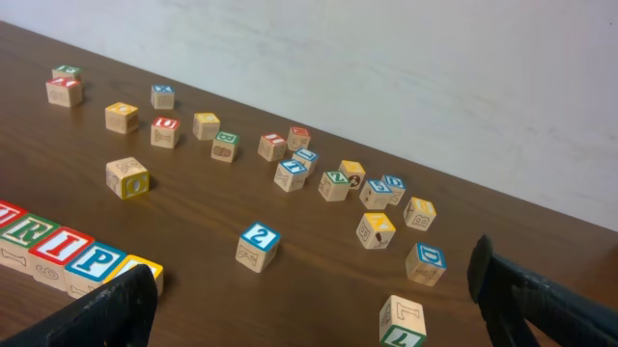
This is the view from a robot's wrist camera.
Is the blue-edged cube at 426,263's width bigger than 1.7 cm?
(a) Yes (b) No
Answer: a
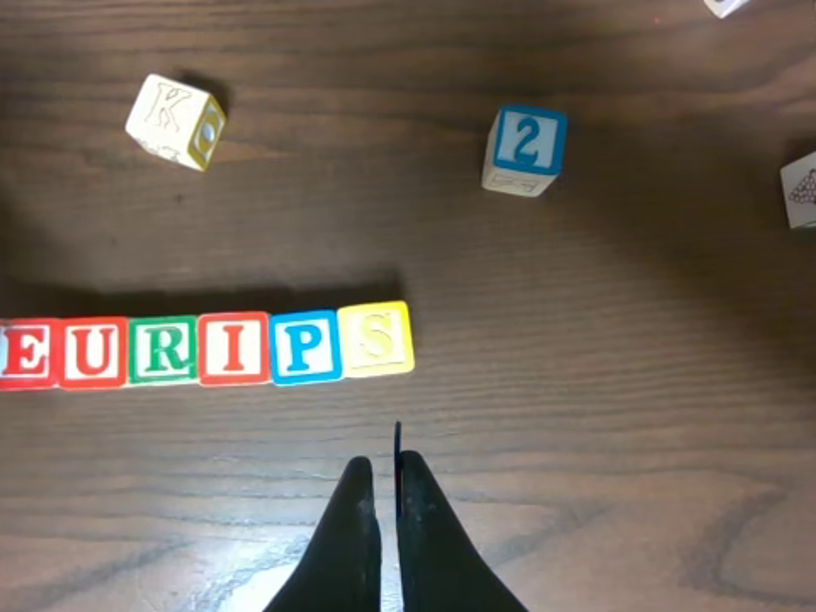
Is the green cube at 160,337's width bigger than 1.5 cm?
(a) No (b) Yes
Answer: b
